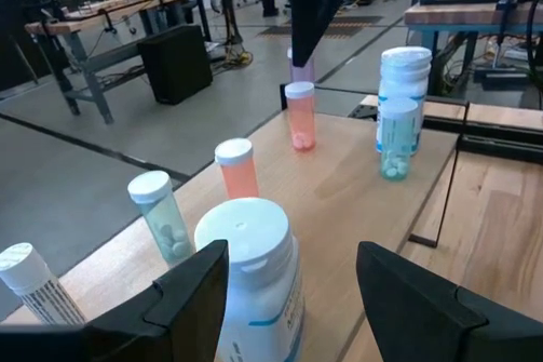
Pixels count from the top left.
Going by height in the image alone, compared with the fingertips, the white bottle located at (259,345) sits lower.
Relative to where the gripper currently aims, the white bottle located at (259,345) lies 0.014 meters to the left and 0.054 meters down.
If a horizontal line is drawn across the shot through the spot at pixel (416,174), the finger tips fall below it.
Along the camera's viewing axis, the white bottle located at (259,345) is 0.147 meters out.
